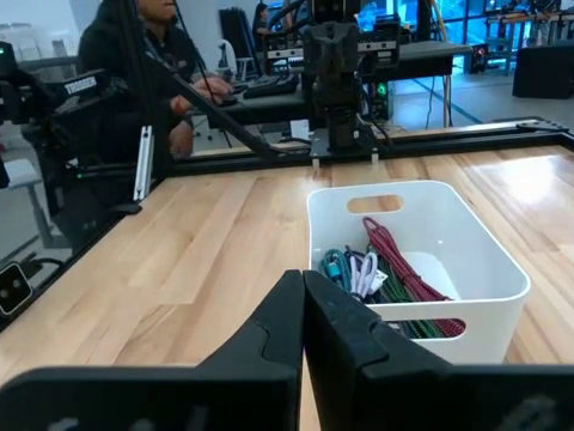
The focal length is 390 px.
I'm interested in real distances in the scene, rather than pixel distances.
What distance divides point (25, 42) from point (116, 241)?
507.8cm

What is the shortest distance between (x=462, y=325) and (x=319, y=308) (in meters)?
0.20

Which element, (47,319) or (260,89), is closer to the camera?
(47,319)

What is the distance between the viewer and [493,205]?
50.5 cm

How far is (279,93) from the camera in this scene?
1165 millimetres

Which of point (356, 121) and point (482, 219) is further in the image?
point (356, 121)

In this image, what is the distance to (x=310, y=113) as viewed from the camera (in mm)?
1043

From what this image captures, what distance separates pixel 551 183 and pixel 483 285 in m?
0.34

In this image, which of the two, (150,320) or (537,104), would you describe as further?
(537,104)

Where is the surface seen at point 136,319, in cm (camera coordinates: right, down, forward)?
(-14.9, 10.2, 37.4)

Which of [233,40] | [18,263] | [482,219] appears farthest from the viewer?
[233,40]

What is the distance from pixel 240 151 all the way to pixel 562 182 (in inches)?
21.63

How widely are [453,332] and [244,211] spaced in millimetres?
388

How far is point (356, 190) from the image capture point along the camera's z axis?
40.2 centimetres

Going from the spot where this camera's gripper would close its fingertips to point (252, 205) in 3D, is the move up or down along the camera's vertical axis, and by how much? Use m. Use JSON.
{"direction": "up", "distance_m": 0.035}

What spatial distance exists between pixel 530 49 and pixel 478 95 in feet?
2.25

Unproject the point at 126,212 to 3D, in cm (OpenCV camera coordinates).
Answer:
(-26.6, -0.5, 62.6)

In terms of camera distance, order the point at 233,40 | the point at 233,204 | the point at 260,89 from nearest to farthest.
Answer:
1. the point at 233,204
2. the point at 260,89
3. the point at 233,40

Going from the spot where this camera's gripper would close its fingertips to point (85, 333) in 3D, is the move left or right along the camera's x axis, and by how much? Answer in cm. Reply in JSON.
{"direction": "left", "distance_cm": 20.0}

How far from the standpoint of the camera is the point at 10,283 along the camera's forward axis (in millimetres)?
390

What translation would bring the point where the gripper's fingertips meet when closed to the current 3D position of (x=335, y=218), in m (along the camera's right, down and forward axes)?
(0.045, -0.016, 0.304)

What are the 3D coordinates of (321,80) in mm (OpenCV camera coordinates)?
(56, -226, 656)

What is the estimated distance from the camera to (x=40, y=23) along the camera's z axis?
4.29 m

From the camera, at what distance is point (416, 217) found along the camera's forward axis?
0.41m

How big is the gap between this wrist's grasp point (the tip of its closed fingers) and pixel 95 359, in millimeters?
299

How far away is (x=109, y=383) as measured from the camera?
0.03m

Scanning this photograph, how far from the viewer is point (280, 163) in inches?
29.45
